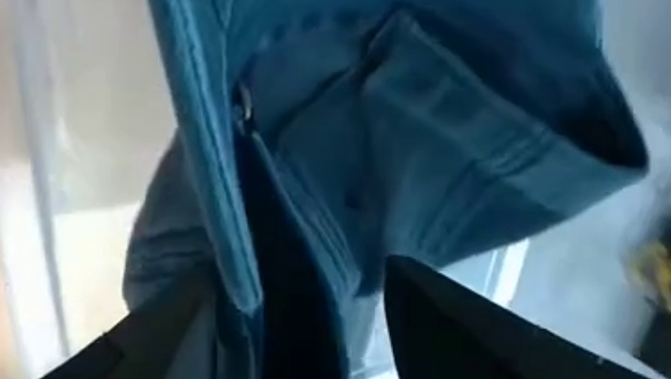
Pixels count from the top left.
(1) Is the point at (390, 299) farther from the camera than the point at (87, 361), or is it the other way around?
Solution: point at (390, 299)
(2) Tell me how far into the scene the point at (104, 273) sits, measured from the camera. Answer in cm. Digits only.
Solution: 30.6
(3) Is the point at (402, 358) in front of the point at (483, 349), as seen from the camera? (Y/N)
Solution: N
